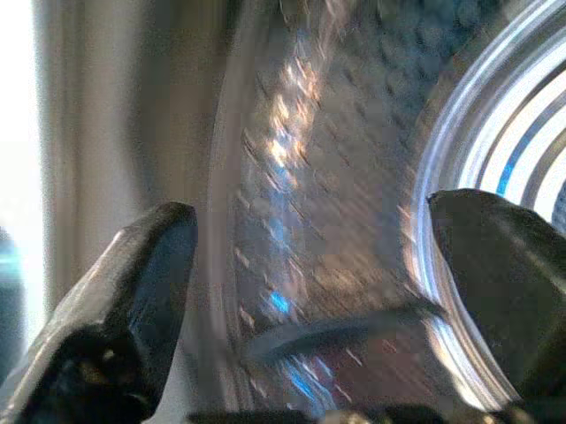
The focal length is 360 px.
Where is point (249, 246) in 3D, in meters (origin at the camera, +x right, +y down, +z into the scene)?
(-0.033, 0.037, 0.340)

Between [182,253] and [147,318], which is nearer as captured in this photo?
[147,318]

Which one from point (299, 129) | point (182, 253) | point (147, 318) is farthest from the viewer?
point (299, 129)

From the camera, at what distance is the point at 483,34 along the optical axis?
421 millimetres

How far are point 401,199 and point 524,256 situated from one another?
437 mm

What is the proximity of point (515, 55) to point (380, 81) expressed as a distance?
0.166 meters

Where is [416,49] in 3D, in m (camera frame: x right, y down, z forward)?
(0.157, -0.186, 0.420)

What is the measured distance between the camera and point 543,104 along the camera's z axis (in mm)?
451

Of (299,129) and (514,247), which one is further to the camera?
(299,129)

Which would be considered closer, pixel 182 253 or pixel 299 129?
pixel 182 253

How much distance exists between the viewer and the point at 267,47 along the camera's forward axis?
30.9 centimetres

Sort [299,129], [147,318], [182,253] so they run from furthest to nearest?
[299,129] > [182,253] > [147,318]

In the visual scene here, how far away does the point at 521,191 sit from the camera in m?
0.481

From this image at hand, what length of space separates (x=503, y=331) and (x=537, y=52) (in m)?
0.485

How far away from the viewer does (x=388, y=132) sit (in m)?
0.460

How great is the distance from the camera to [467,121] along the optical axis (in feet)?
1.526

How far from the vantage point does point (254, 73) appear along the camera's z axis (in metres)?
0.310

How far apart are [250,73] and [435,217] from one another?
24.8cm

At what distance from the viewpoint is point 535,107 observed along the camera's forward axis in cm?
45.3

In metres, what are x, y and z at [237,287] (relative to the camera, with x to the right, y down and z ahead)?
(-0.042, 0.072, 0.317)

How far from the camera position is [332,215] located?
0.432 metres

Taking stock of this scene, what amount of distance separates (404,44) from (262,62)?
0.643ft

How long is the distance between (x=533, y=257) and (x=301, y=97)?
1.074 feet
